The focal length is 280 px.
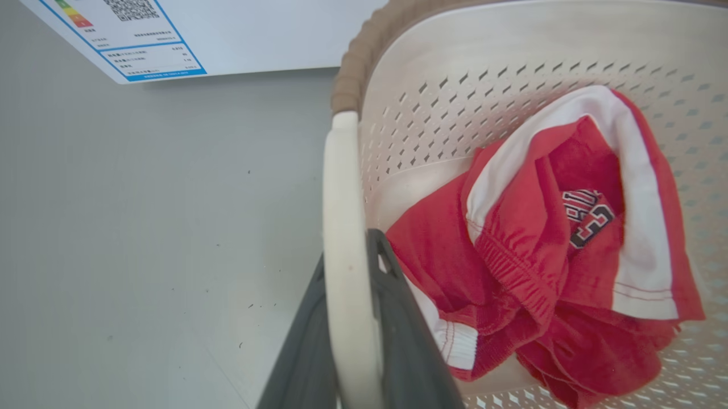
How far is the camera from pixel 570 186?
192mm
